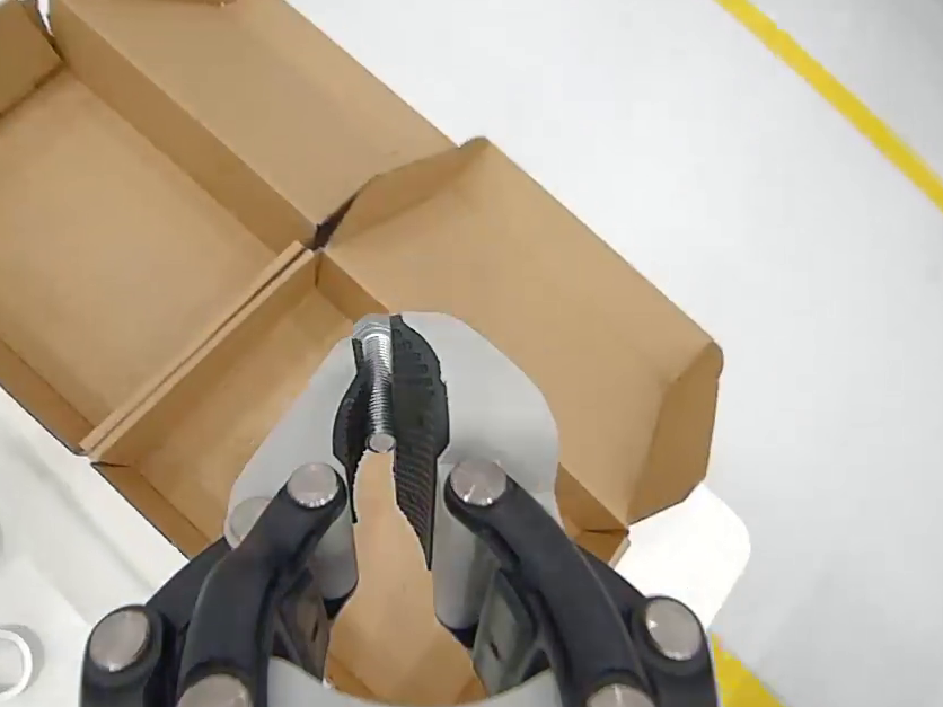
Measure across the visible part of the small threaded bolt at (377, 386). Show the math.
Real span ≈ 3.1 cm
Opposite edges: (369, 316), (385, 450)
Apparent span = sqrt((385 - 369)^2 + (450 - 316)^2) = 135 px
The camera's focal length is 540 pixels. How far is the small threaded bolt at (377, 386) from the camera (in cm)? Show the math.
Depth = focal length * real span / apparent span = 540 * 3.1 / 135 = 12.4 cm
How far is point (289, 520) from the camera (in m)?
0.08
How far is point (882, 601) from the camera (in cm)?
122.6
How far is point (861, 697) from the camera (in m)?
1.18
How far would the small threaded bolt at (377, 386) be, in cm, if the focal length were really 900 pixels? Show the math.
Depth = focal length * real span / apparent span = 900 * 3.1 / 135 = 20.7 cm
